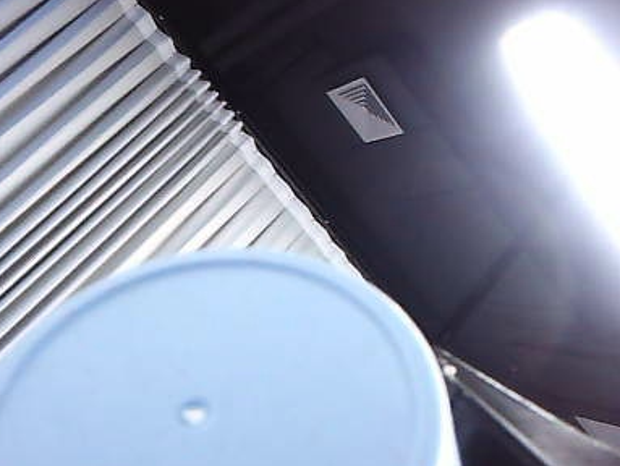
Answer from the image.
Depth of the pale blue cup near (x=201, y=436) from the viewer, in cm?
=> ~8.5 cm
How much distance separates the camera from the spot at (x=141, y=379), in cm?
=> ~9.0 cm
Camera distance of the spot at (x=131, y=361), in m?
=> ~0.092 m
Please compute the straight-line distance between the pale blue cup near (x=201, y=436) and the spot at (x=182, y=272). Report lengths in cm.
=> ~2.6 cm
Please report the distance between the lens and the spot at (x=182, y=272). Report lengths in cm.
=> ~10.2 cm
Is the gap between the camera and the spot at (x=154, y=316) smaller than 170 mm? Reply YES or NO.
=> YES
